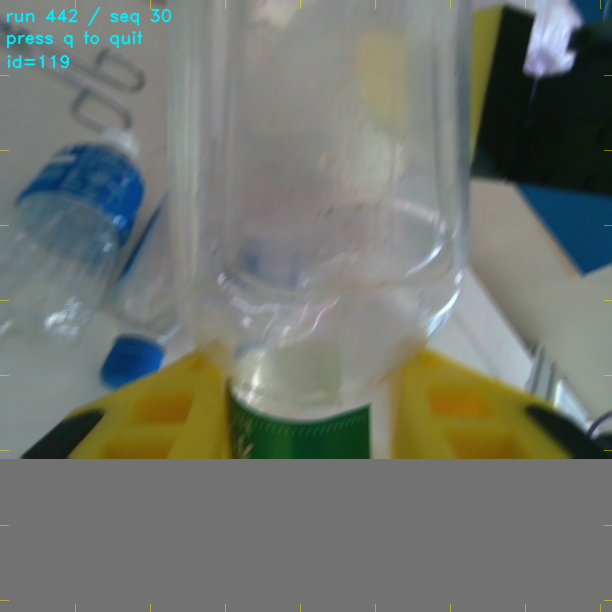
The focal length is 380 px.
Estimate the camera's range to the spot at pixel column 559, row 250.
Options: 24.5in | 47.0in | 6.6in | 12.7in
24.5in
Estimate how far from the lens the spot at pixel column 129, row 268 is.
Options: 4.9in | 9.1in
9.1in
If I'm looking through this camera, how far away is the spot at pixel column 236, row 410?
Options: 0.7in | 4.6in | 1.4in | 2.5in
2.5in
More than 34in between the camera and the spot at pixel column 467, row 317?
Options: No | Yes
No
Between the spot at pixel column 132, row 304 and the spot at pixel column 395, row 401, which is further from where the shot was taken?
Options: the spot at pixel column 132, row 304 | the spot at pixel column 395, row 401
the spot at pixel column 132, row 304
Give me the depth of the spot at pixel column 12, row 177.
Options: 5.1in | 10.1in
10.1in
